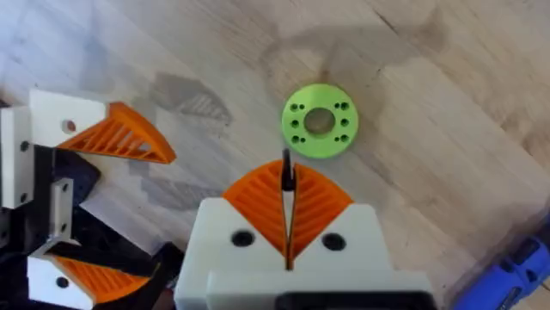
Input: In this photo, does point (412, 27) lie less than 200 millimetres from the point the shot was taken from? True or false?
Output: false
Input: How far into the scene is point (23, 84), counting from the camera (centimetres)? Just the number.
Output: 39.8
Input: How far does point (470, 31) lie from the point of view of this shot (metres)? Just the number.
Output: 0.336
